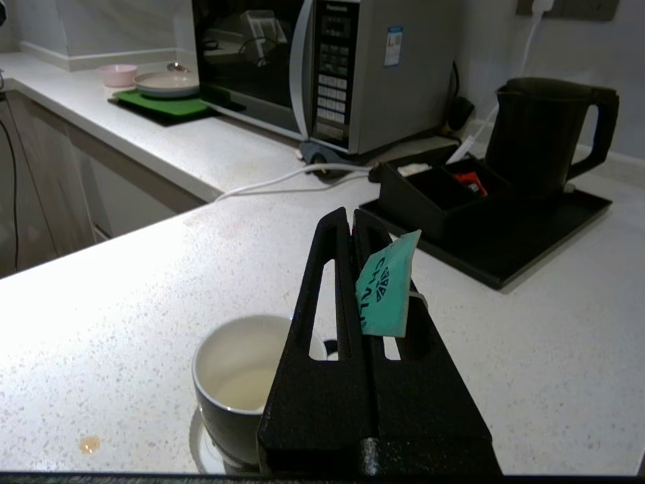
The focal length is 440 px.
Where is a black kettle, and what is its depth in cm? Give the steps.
Pixel: (545, 105)
Edges: (540, 197), (561, 81)
Size in the image = √((561 - 540)² + (197 - 81)²) = 118 px
Actual size ≈ 17.1 cm
Distance = focal length · actual size / size in the image = 440 · 17.1 / 118 = 63.8 cm
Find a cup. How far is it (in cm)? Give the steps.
Pixel: (238, 353)
Edges: (217, 447), (247, 317)
Size in the image = √((247 - 217)² + (447 - 317)²) = 133 px
Actual size ≈ 9.4 cm
Distance = focal length · actual size / size in the image = 440 · 9.4 / 133 = 31.1 cm
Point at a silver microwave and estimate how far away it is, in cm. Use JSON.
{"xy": [325, 69], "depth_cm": 76.5}
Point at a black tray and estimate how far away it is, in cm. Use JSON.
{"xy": [495, 249], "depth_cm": 59.8}
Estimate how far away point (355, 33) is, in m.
0.701
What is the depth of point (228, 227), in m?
0.636
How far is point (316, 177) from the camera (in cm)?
78.8
